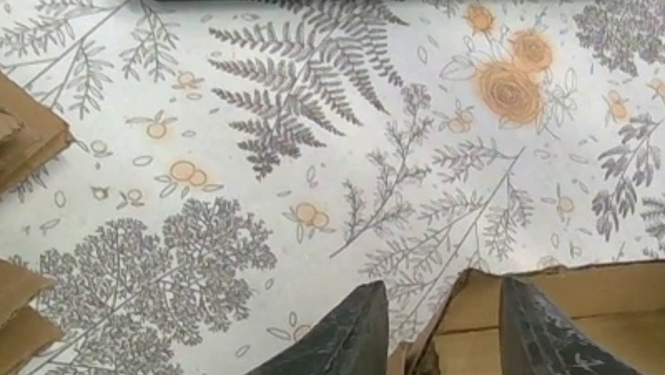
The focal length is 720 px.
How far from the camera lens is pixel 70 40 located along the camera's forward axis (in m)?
0.369

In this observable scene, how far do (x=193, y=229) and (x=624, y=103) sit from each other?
0.924 feet

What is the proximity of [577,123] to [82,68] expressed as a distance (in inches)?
10.81

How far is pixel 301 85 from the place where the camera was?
0.389 meters

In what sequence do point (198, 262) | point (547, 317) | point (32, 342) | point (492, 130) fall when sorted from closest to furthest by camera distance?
1. point (547, 317)
2. point (32, 342)
3. point (198, 262)
4. point (492, 130)

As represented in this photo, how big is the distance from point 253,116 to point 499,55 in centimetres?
16.1

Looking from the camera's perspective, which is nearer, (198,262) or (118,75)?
(198,262)

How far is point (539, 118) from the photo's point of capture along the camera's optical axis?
16.50 inches

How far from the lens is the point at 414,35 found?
424 millimetres

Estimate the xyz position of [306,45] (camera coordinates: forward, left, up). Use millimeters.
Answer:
(401, 12, 78)

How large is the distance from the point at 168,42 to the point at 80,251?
11.9 cm

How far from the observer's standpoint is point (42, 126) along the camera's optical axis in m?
0.316

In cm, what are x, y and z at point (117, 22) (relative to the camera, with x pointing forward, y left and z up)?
(38.0, 10.4, 8.2)

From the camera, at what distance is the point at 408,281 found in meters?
0.349

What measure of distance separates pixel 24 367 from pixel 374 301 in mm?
189

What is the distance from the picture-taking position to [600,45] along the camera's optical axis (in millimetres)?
462

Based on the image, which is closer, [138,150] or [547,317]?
[547,317]

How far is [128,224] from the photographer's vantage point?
1.090ft

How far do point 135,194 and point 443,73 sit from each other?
18.4cm

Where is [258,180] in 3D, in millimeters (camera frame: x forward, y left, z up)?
(357, 34, 3)

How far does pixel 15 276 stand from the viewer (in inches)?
10.45

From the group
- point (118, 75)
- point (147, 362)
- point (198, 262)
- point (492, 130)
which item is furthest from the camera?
point (492, 130)
